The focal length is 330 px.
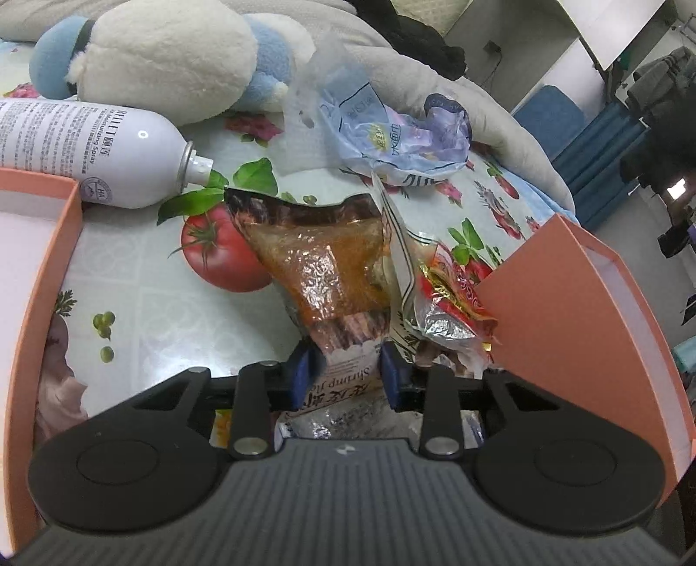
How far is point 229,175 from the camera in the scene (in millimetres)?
225

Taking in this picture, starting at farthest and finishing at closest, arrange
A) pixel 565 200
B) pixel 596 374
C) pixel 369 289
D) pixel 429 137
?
pixel 565 200 > pixel 429 137 > pixel 596 374 > pixel 369 289

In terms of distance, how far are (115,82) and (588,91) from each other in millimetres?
2397

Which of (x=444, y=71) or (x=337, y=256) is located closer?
(x=337, y=256)

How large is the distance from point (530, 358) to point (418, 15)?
186.0 centimetres

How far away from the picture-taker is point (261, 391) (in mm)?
84

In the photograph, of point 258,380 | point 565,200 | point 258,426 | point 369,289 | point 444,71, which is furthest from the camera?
point 565,200

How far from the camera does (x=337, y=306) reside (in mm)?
143

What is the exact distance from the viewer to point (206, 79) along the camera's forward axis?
0.540 ft

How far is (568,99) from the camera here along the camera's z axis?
126.4cm

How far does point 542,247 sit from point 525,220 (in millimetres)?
359

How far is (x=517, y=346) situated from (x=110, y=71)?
1.150ft

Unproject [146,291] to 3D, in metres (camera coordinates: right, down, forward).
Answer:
(-0.106, 0.009, 0.148)

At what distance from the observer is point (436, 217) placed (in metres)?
0.347

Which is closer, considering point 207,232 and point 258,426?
point 258,426

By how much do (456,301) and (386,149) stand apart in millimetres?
201

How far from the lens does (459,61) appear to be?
61.5cm

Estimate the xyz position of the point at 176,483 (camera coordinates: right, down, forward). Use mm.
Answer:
(-31, 38, 44)

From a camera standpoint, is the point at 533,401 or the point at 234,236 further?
the point at 234,236

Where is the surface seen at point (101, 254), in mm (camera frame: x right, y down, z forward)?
(-136, -11, 143)

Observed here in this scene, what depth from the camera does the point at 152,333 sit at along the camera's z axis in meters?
0.138

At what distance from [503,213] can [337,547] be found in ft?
1.733

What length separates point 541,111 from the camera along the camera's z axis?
55.21 inches
